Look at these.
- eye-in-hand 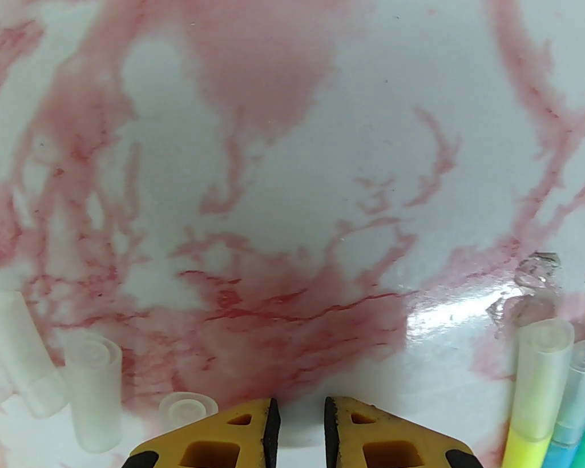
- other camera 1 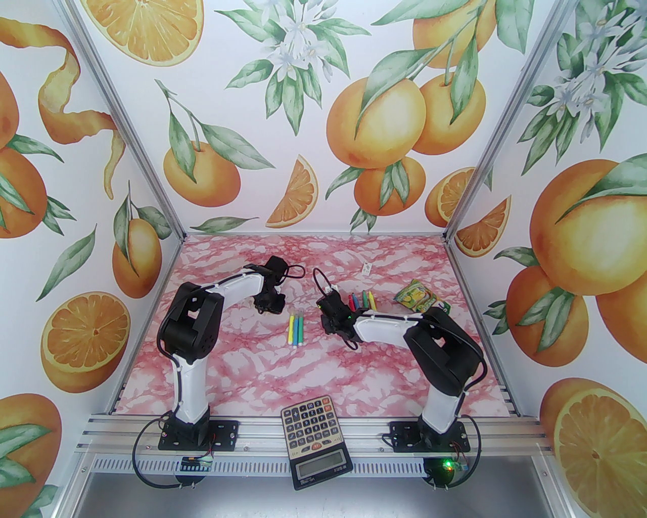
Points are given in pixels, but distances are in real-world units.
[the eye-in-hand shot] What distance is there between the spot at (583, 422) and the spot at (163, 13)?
Roughly 157 mm.

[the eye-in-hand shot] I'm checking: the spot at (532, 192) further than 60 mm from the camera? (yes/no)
Yes.

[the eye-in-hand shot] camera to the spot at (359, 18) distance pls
Roughly 63 mm.

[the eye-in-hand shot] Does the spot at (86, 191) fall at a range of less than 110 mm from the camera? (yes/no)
Yes.

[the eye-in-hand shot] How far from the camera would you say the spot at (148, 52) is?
Roughly 66 mm.

